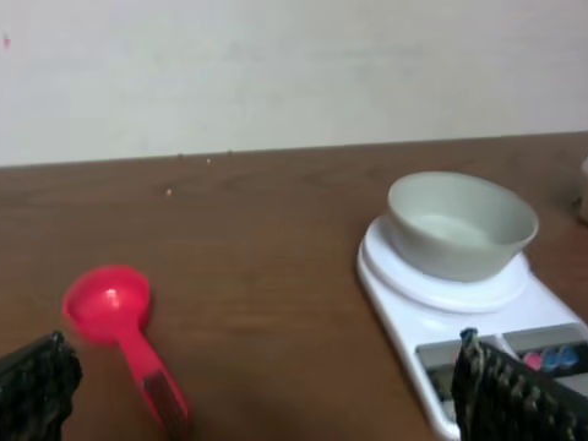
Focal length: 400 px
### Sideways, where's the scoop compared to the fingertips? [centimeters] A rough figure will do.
About 14 centimetres left, I think.

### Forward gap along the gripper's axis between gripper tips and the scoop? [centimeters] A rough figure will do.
It's 20 centimetres.

